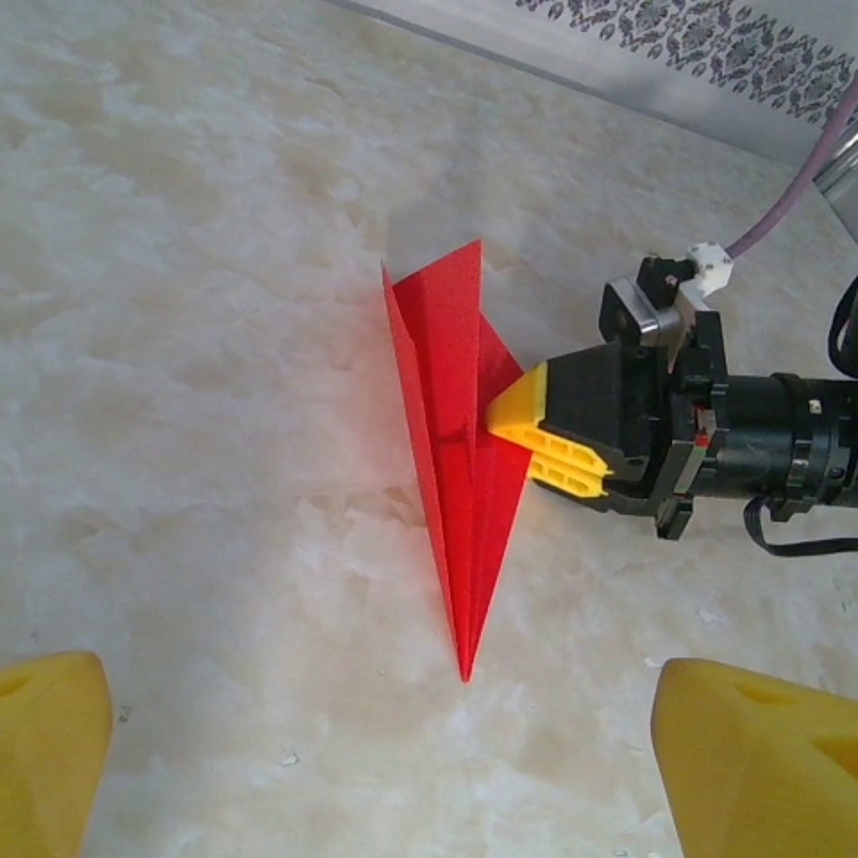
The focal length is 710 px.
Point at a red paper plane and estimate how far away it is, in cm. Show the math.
Position in the image: (453, 358)
Endpoints: (418, 470), (529, 450)
Span in the image = sqrt((529 - 418)**2 + (470 - 450)**2) = 113 px
True span ~ 5.5 cm
Distance = focal length * true span / span in the image = 710 * 5.5 / 113 = 34.6 cm
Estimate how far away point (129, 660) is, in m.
0.236
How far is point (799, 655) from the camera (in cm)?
36.8
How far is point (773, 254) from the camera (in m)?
0.626
